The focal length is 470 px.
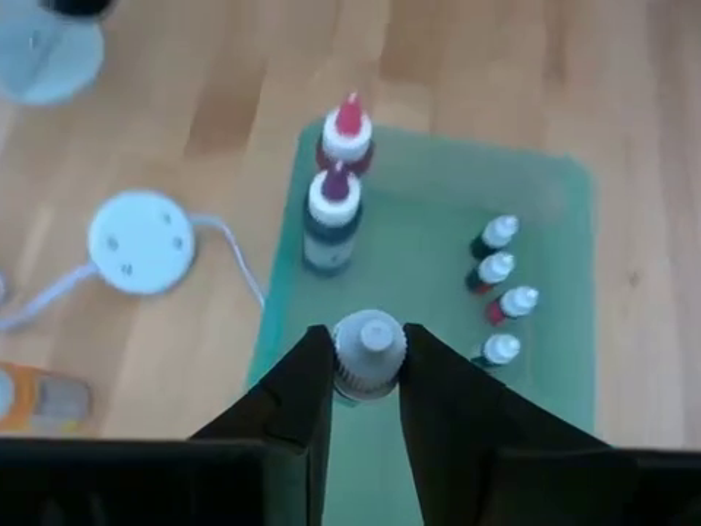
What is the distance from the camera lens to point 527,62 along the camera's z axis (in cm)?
43.5

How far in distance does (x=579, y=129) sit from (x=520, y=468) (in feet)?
1.39

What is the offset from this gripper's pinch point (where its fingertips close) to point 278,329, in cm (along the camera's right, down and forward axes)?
(-5.1, 2.5, 21.1)

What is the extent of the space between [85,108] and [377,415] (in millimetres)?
327

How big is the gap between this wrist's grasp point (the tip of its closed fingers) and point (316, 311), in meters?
0.22

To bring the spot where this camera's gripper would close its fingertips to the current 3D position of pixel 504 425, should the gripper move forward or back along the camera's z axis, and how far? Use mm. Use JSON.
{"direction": "back", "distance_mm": 45}

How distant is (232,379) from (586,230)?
0.28 m

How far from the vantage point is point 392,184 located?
0.37 m

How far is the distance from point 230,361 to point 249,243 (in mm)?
86

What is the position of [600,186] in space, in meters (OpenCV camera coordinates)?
(0.200, -0.061, 0.396)

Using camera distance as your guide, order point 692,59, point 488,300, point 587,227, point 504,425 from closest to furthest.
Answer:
point 504,425, point 488,300, point 587,227, point 692,59

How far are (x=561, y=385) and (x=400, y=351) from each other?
28.2 centimetres

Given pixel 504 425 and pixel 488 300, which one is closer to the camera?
pixel 504 425

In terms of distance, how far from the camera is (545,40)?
1.470ft

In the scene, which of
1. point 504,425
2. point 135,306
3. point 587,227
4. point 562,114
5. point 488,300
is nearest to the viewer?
point 504,425

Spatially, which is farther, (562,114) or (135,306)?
(562,114)

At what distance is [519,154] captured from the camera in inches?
14.02

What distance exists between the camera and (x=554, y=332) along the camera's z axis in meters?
0.34

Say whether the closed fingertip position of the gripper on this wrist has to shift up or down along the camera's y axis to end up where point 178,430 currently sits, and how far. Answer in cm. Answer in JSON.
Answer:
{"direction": "down", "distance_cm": 8.6}

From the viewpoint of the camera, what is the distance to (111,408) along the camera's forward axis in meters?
0.29

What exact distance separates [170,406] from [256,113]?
235 mm

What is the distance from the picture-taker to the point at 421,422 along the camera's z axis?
77 millimetres

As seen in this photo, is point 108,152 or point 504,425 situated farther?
point 108,152

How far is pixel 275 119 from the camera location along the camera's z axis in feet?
1.25

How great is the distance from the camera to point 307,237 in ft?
0.95

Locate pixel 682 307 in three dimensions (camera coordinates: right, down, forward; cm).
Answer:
(24.3, 3.3, 36.6)

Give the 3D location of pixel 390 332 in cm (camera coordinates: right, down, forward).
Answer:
(0.7, 1.3, 9.1)
